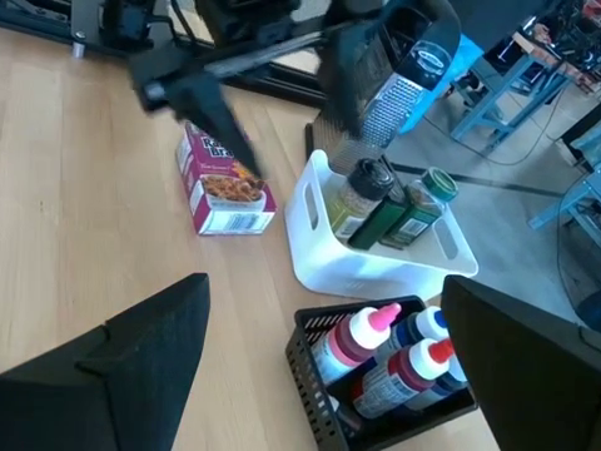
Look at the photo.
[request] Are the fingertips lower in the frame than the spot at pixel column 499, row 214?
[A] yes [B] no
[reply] A
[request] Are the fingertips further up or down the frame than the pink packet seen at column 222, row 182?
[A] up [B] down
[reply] B
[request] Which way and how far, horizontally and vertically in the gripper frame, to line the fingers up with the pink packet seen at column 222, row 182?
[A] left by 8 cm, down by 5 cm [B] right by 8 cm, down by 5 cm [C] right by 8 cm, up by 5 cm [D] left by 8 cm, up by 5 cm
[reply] A
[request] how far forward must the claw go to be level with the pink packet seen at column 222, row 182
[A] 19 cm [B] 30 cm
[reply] B
